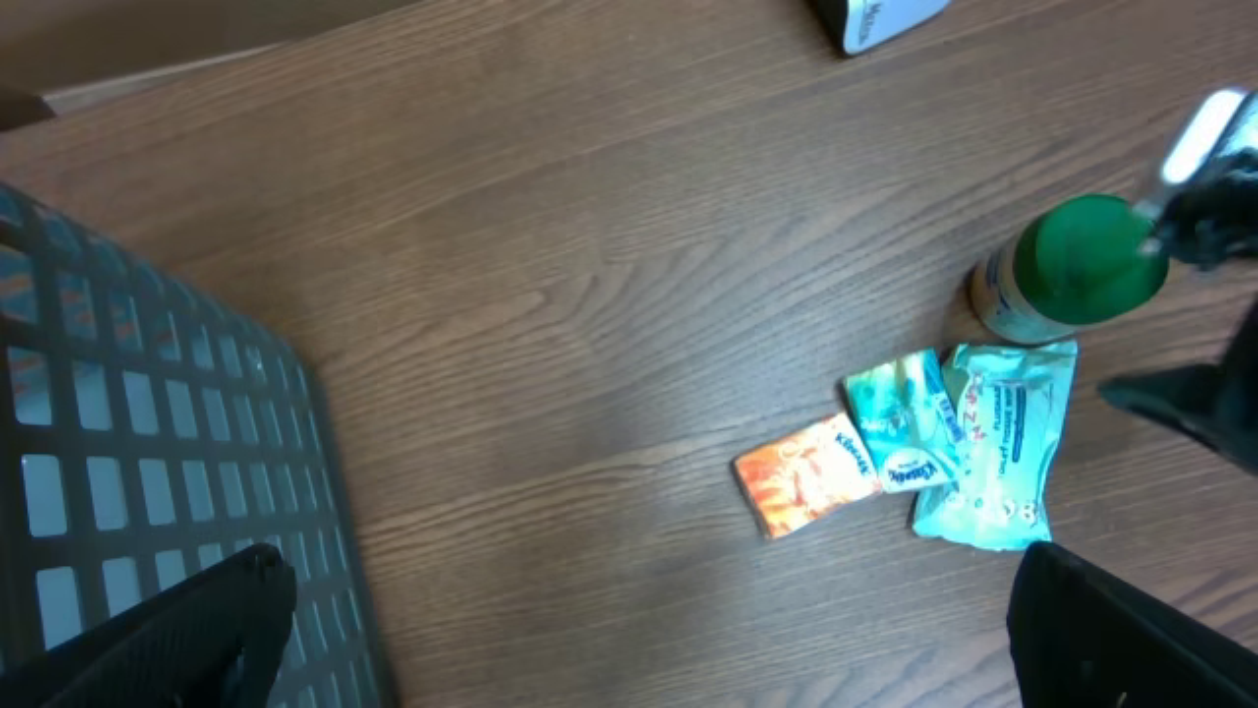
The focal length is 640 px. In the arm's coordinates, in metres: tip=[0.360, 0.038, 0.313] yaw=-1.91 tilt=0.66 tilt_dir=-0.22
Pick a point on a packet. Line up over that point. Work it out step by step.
Packet: pixel (985, 512)
Going straight down, the gripper lands at: (671, 505)
Gap right in the image ≈ 0.182 m
Gap up in the image ≈ 0.000 m
Image right, in the arm's axes = (cos(yaw), sin(yaw)) = (cos(-1.91), sin(-1.91)) = (-0.333, -0.943)
Image up, in the arm's axes = (-sin(yaw), cos(yaw)) = (0.943, -0.333)
Move = gap right · image right + gap up · image up = 0.182 · (-0.333, -0.943) + 0.000 · (0.943, -0.333) = (-0.061, -0.172) m
Goal = tip + move = (0.360, 0.038) + (-0.061, -0.172) = (0.299, -0.134) m
Length of the move = √((-0.061)² + (-0.172)²) = 0.182 m
Lined up already (within 0.02 m)? 0.182 ≥ 0.02, so no
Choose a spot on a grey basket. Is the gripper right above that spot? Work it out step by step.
Grey basket: pixel (168, 455)
Going straight down, the gripper lands at: (671, 505)
Gap right in the image ≈ -0.197 m
Gap up in the image ≈ 0.022 m
Image right, in the arm's axes = (cos(yaw), sin(yaw)) = (cos(-1.91), sin(-1.91)) = (-0.333, -0.943)
Image up, in the arm's axes = (-sin(yaw), cos(yaw)) = (0.943, -0.333)
Move = gap right · image right + gap up · image up = -0.197 · (-0.333, -0.943) + 0.022 · (0.943, -0.333) = (0.086, 0.178) m
Goal = tip + move = (0.360, 0.038) + (0.086, 0.178) = (0.446, 0.216) m
Length of the move = √(0.086² + 0.178²) = 0.198 m
Lined up (within 0.02 m)? 0.198 ≥ 0.02, so no
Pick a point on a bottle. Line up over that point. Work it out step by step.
Bottle: pixel (1072, 274)
Going straight down, the gripper lands at: (671, 505)
Gap right in the image ≈ 0.208 m
Gap up in the image ≈ 0.122 m
Image right, in the arm's axes = (cos(yaw), sin(yaw)) = (cos(-1.91), sin(-1.91)) = (-0.333, -0.943)
Image up, in the arm's axes = (-sin(yaw), cos(yaw)) = (0.943, -0.333)
Move = gap right · image right + gap up · image up = 0.208 · (-0.333, -0.943) + 0.122 · (0.943, -0.333) = (0.046, -0.237) m
Goal = tip + move = (0.360, 0.038) + (0.046, -0.237) = (0.406, -0.199) m
Length of the move = √(0.046² + (-0.237)²) = 0.241 m
Lined up already (within 0.02 m)? 0.241 ≥ 0.02, so no
